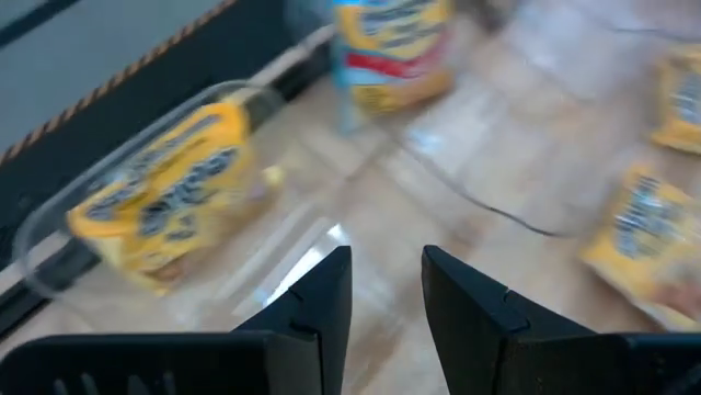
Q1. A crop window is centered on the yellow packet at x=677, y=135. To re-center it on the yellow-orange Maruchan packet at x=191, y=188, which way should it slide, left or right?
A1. left

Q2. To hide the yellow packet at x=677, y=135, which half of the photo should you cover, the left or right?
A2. right

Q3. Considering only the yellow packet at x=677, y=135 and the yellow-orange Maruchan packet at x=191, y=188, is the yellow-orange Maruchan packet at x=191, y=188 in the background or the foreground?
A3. the foreground

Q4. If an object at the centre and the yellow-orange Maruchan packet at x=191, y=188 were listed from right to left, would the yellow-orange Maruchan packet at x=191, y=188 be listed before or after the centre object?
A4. after

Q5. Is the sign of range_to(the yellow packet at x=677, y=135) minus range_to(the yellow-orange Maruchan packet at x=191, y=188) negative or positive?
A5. positive

